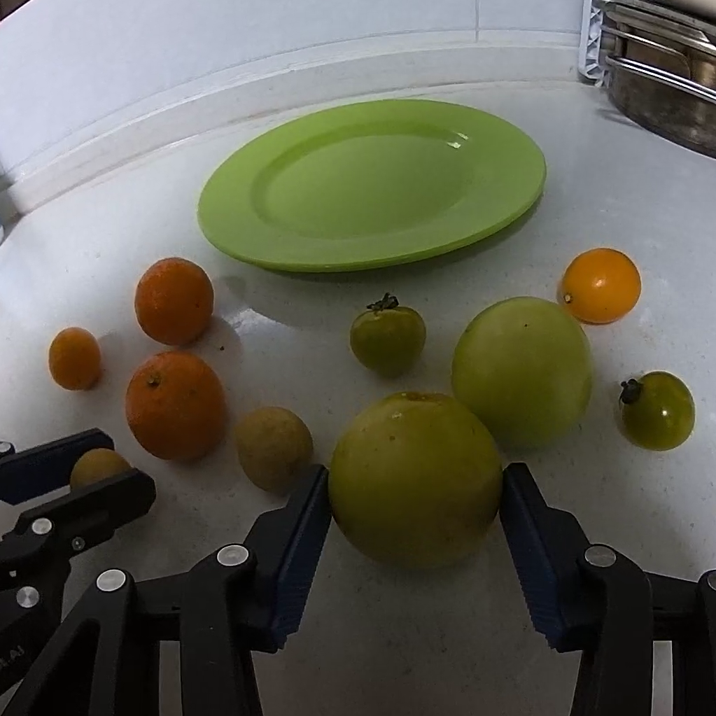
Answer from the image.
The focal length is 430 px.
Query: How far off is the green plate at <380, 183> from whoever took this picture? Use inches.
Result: About 10.3 inches
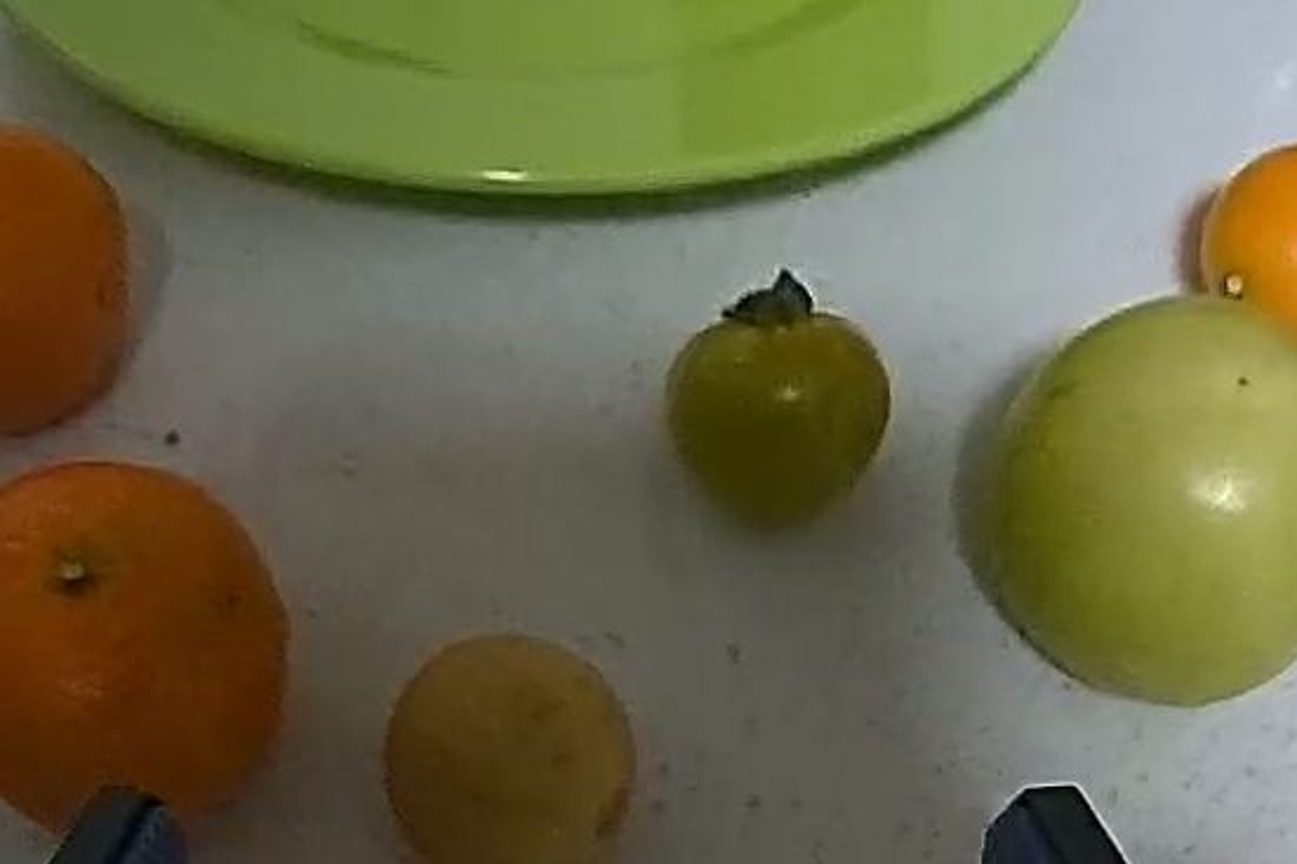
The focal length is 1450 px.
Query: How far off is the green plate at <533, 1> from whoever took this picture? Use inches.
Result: About 10.0 inches
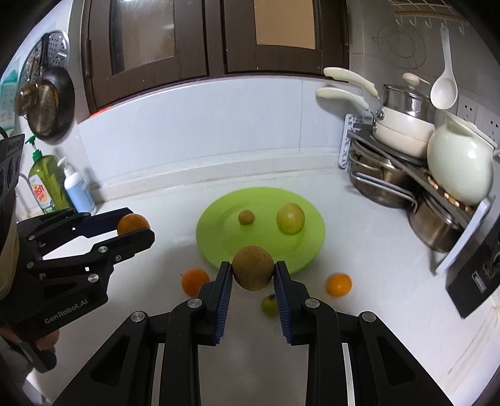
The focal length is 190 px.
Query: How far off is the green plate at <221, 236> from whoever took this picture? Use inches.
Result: About 13.1 inches
